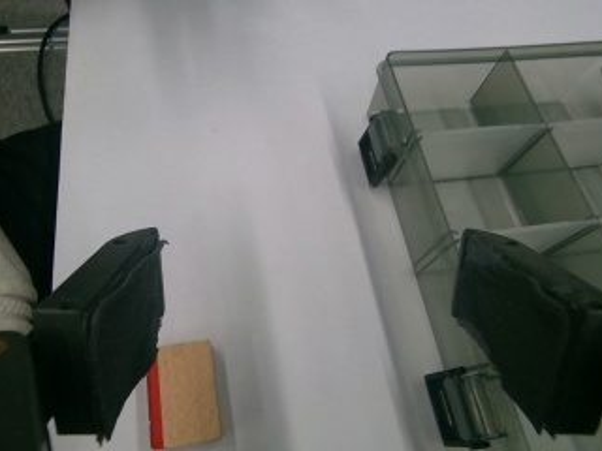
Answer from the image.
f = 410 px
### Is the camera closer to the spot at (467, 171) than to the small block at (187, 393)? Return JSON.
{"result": false}

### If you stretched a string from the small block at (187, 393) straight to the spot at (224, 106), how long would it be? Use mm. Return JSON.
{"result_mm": 152}

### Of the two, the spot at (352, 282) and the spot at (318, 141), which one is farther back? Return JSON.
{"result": "spot at (318, 141)"}

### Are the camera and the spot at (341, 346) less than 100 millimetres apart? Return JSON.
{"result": false}

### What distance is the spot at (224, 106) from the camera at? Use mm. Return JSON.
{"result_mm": 226}

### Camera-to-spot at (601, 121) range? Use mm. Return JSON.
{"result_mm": 195}

